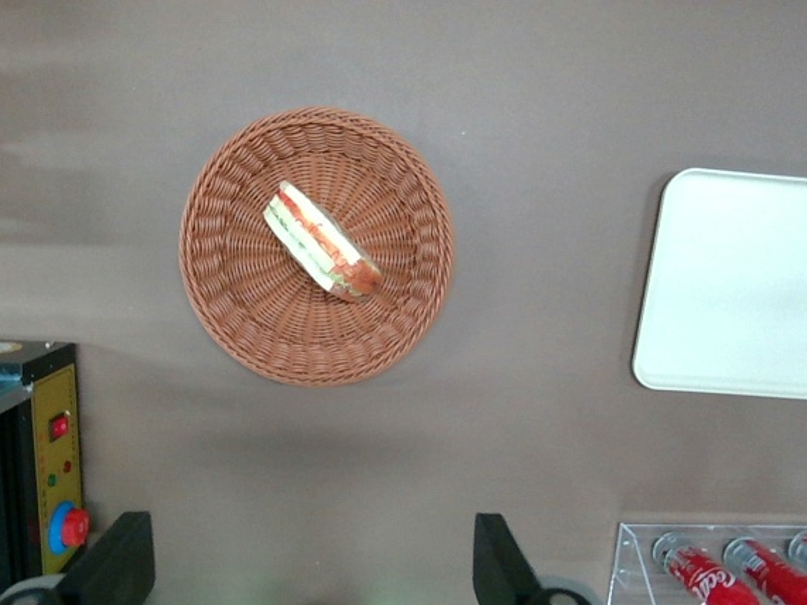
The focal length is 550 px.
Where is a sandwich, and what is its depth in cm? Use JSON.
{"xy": [322, 245], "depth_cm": 53.4}
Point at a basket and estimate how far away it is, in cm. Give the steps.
Location: (242, 313)
Opposite edges: (316, 108), (316, 385)
Apparent size = 385 − 108 = 277 px
True size ≈ 29.2 cm
Distance = focal length × true size / apparent size = 550 × 29.2 / 277 = 58.0 cm
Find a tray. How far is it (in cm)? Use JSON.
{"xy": [735, 283], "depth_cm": 66.3}
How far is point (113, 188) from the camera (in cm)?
61.4
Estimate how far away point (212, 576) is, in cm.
71.4
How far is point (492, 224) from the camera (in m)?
0.639
